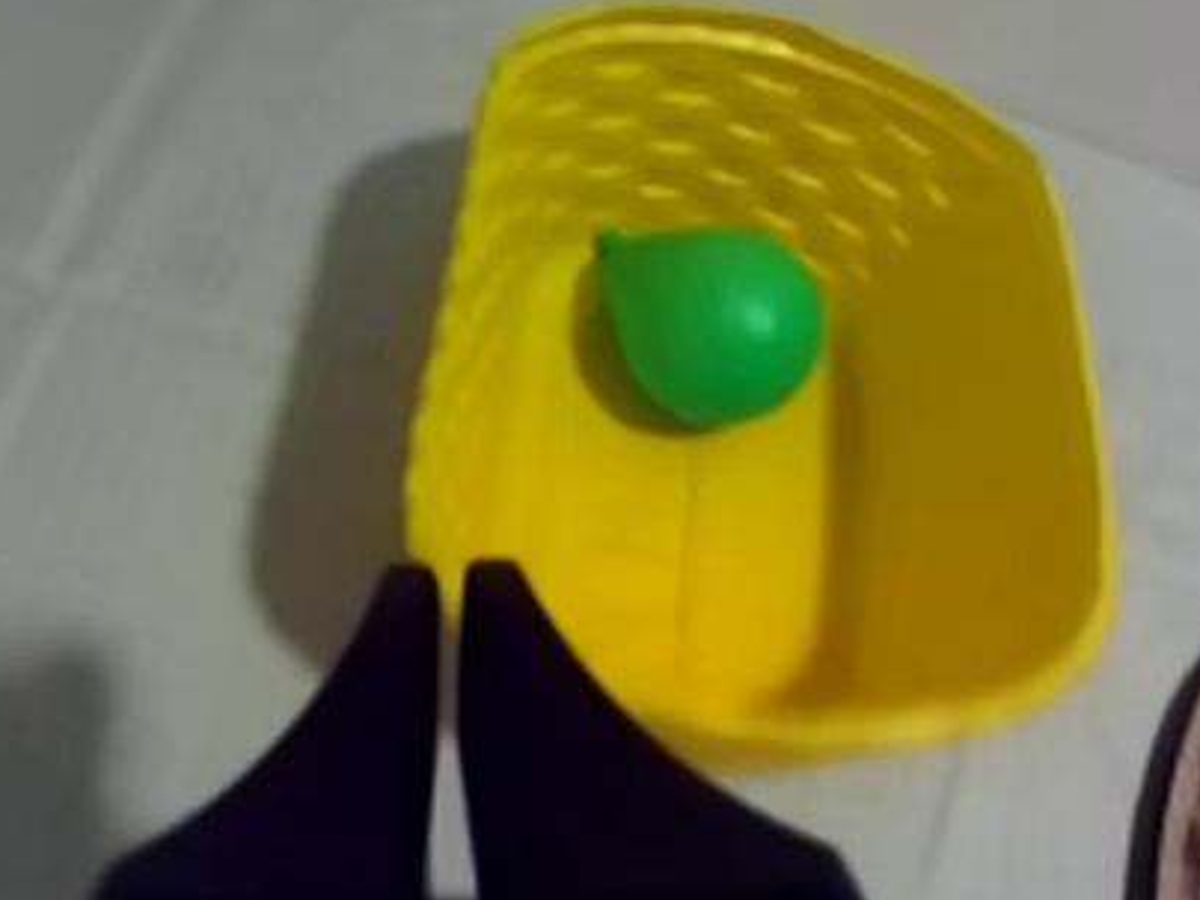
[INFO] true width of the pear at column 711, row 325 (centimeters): 7.4
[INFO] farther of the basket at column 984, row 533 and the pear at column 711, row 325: pear
